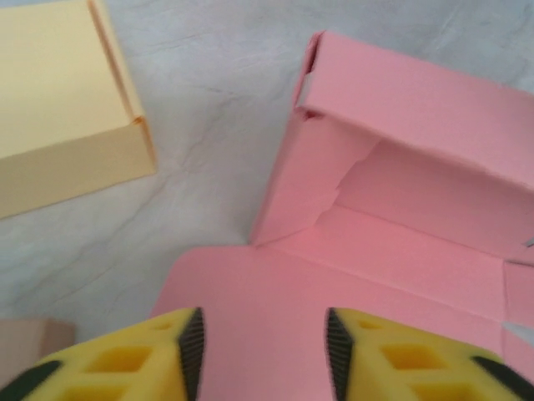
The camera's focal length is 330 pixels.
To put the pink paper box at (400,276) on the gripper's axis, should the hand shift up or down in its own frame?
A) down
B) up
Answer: A) down
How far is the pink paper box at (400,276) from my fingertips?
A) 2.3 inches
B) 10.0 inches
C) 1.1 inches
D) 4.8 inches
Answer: D) 4.8 inches
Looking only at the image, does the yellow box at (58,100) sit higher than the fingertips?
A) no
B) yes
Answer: B) yes
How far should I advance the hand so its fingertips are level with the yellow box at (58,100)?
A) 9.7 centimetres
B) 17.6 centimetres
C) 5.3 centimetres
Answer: A) 9.7 centimetres
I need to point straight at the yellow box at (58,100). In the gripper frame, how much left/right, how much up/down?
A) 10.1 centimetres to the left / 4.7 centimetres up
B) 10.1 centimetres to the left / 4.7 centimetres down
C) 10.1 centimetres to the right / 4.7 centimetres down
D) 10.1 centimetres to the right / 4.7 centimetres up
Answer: A) 10.1 centimetres to the left / 4.7 centimetres up
